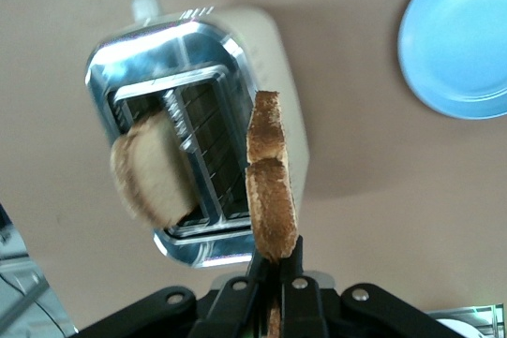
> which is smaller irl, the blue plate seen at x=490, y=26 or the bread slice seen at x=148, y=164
bread slice
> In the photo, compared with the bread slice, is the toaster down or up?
up
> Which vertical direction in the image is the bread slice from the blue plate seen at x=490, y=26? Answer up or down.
down
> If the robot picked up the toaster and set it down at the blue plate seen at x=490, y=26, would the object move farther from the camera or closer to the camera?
farther
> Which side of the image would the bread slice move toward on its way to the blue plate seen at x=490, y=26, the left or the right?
right
